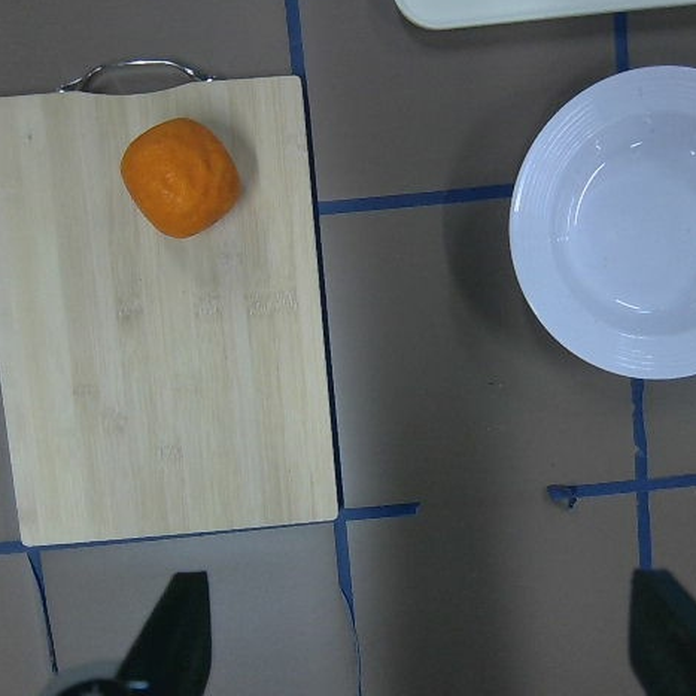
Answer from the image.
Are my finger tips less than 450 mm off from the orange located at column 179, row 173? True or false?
True
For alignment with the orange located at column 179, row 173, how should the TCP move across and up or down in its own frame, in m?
0.127 m to the left; 0.130 m up
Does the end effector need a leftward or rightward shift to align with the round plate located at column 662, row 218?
Right
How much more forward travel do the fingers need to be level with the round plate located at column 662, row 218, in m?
Approximately 0.377 m
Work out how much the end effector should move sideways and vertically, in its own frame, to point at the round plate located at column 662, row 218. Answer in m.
0.213 m to the right; 0.108 m up
